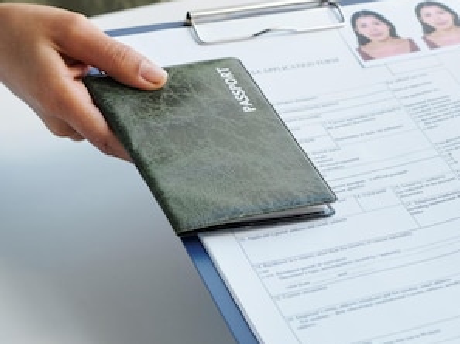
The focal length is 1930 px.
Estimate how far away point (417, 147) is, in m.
1.158
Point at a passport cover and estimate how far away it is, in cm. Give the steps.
Pixel: (212, 147)
Edges: (89, 76), (327, 213)
Span in pixels = sqrt((327 - 89)**2 + (213 - 76)**2) = 275 px
Real span ~ 16.0 cm
Depth = focal length * real span / span in pixels = 1930 * 16.0 / 275 = 112.3 cm
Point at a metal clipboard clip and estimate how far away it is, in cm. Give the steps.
Pixel: (267, 11)
Edges: (189, 25), (341, 11)
Span in pixels = sqrt((341 - 189)**2 + (25 - 11)**2) = 153 px
Real span ~ 9.9 cm
Depth = focal length * real span / span in pixels = 1930 * 9.9 / 153 = 124.9 cm
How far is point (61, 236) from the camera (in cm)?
117.4
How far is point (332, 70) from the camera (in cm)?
120.4
